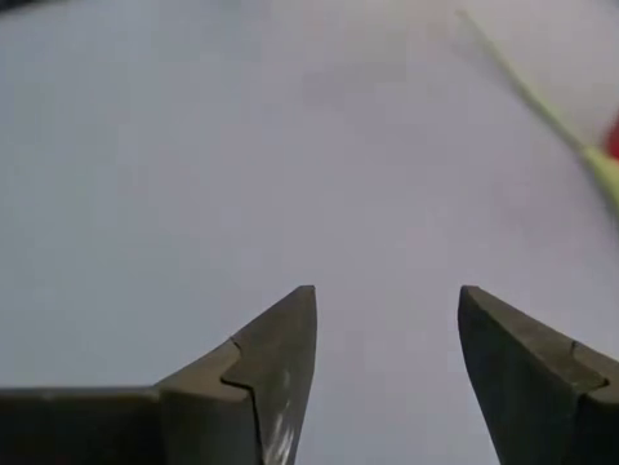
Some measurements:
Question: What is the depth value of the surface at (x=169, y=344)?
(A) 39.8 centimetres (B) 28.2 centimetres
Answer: B

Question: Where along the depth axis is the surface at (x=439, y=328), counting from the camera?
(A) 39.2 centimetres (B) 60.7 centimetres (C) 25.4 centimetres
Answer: C

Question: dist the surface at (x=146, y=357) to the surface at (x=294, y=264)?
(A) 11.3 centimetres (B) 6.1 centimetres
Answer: A

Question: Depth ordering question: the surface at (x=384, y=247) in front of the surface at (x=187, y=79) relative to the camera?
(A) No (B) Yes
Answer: B

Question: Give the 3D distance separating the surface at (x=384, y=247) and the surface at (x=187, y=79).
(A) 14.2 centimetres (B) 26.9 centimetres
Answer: B

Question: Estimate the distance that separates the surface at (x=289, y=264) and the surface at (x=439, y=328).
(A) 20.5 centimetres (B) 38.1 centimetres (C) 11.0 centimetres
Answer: C

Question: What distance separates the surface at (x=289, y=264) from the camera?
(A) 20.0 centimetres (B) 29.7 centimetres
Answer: B

